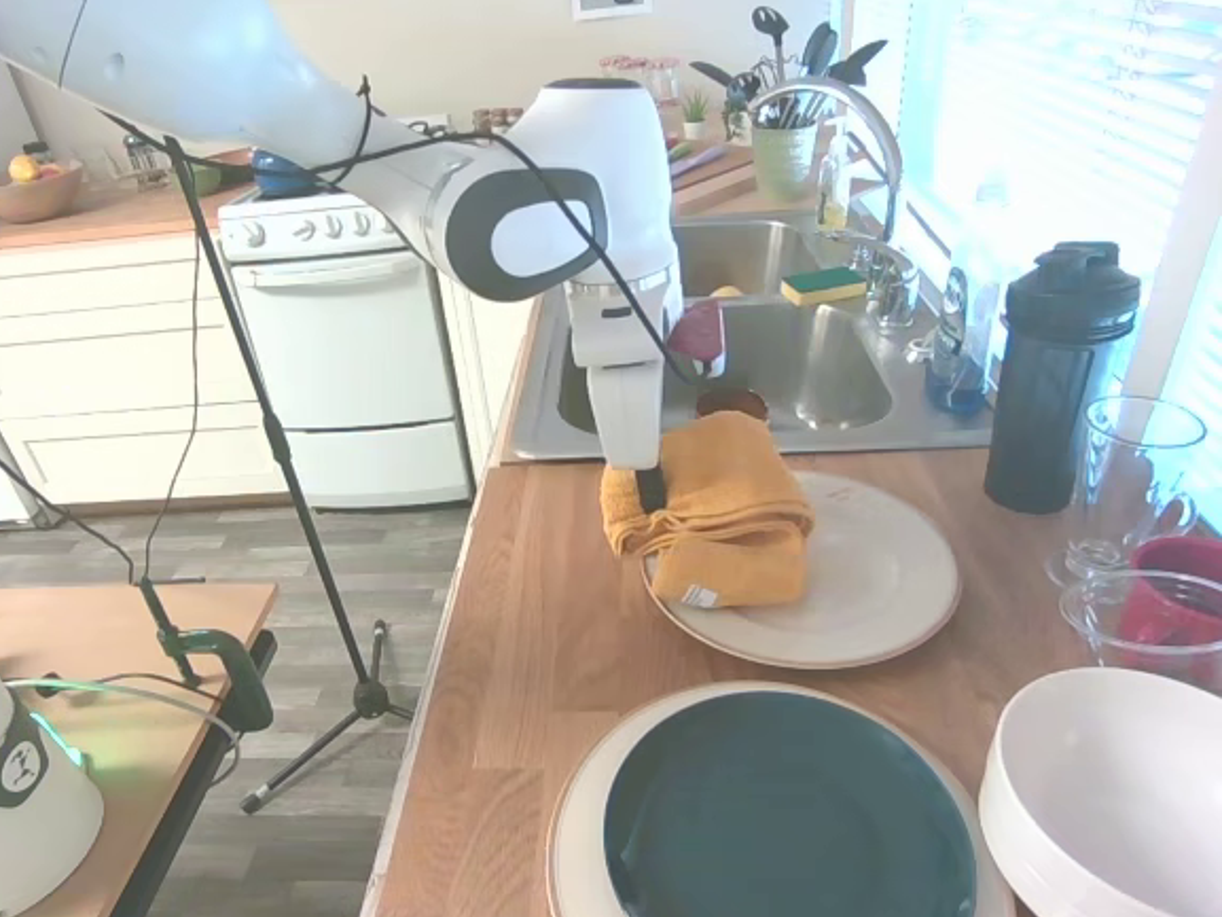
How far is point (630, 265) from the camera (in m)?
0.580
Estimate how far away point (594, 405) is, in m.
0.579
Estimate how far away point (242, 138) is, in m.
0.520
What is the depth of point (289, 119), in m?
0.544
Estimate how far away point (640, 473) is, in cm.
69.5
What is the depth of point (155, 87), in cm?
42.7
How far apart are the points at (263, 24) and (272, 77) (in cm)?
3.7
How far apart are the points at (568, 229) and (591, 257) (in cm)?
2.8
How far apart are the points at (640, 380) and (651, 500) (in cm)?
17.3
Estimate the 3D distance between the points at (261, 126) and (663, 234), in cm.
27.5
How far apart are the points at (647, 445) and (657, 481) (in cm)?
12.1
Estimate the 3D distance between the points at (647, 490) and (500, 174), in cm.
30.1
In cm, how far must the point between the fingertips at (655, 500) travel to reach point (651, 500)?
1.3
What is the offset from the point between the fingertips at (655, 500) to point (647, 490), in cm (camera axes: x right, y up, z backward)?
-1.0, 1.0, 2.0
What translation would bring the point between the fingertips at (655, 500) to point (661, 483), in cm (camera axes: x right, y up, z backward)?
0.2, 1.6, 2.7
